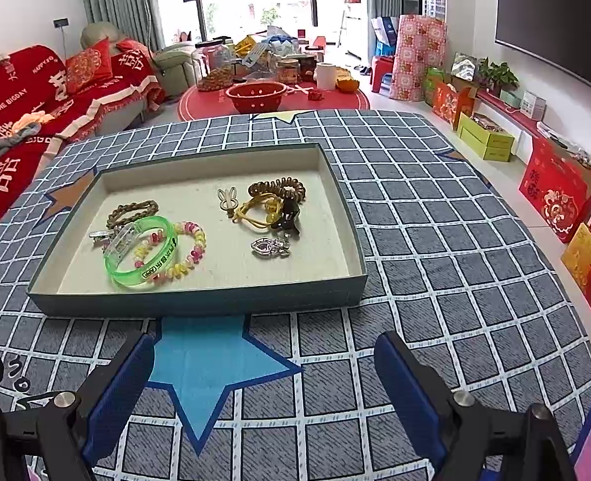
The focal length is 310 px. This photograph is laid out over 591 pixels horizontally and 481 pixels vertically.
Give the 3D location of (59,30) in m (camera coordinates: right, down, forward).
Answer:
(-2.098, -2.024, 1.711)

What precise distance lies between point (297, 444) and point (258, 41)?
1.57 metres

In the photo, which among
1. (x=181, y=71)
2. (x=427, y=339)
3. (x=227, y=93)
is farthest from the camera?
(x=181, y=71)

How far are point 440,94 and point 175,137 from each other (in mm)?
2237

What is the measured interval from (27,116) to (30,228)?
52.50 inches

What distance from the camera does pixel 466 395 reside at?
70mm

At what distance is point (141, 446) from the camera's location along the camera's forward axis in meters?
0.15

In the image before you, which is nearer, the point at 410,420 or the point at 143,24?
the point at 410,420

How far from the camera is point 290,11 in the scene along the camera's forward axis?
3644 millimetres

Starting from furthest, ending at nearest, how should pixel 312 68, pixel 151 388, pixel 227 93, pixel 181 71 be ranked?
pixel 181 71
pixel 312 68
pixel 227 93
pixel 151 388

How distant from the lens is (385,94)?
8.119 feet

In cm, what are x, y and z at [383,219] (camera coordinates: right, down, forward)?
(9.1, -2.2, 30.9)

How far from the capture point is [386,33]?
7.981ft

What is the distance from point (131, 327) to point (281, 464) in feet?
0.51

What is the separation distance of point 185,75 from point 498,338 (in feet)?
8.79

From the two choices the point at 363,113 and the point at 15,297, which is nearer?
the point at 15,297

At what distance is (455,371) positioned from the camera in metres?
0.19

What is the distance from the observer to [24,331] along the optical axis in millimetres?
198

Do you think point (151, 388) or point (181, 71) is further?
point (181, 71)

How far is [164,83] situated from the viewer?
7.000ft

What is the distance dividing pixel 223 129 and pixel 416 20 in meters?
2.40

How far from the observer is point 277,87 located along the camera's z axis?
0.87 meters

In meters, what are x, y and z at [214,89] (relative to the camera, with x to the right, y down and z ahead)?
(-0.316, -0.624, 1.127)
